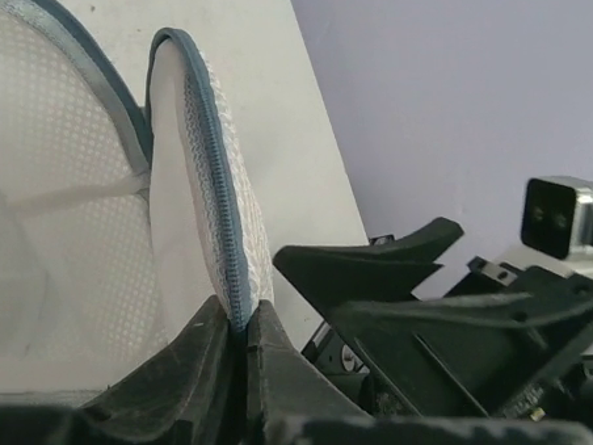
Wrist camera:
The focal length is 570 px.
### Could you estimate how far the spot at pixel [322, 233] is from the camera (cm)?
That's 62.3 centimetres.

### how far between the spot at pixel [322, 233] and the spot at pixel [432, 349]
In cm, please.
Just about 37.7 centimetres.

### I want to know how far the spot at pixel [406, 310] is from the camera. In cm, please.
Around 24.4 centimetres.

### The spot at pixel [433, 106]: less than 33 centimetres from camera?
No

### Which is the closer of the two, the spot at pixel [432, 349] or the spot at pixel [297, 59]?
Going with the spot at pixel [432, 349].

